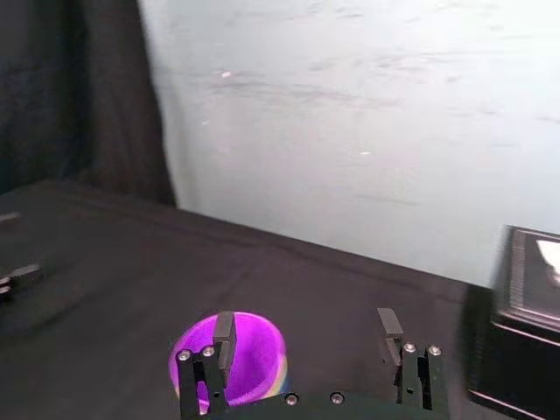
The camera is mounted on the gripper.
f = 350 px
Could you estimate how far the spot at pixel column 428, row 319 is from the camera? 348 millimeters.
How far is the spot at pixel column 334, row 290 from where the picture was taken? 393 millimeters.
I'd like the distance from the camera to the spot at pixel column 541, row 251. 281 millimeters.
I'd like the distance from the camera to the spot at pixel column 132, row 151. 826 millimeters.
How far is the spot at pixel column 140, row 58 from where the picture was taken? 729 millimeters.
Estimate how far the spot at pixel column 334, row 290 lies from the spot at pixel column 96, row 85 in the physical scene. 701 millimeters.
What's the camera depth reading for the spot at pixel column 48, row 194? 682 millimeters.
